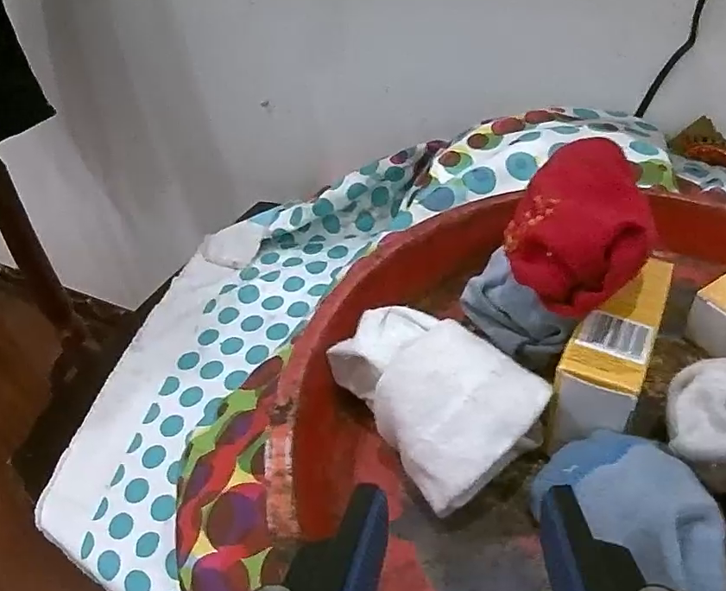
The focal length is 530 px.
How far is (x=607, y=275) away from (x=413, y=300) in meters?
0.123

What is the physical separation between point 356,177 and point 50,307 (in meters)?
0.701

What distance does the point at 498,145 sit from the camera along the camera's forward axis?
406 millimetres

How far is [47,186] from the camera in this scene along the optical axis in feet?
3.578

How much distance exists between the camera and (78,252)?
1192 mm

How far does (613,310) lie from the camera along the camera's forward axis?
0.608ft

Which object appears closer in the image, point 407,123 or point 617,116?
point 617,116

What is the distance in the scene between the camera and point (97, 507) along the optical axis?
0.380 meters

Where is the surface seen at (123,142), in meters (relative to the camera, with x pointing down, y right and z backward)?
(-0.272, -0.428, -0.847)

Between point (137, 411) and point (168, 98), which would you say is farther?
point (168, 98)

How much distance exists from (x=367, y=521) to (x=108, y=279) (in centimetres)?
124.7

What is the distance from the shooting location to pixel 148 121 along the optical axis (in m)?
0.783

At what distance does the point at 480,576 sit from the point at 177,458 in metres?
0.318

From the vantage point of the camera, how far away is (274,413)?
7.30 inches

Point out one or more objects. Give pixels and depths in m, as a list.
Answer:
- white sock (450,408): 0.173 m
- grey-blue sock (514,313): 0.225 m
- light blue sock (635,511): 0.126 m
- red sock roll (579,244): 0.165 m
- yellow box (614,356): 0.167 m

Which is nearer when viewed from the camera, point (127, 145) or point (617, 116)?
point (617, 116)

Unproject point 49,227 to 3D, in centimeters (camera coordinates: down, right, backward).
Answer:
(-19.4, -82.3, -120.6)

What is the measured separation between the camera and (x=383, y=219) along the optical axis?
0.597 meters
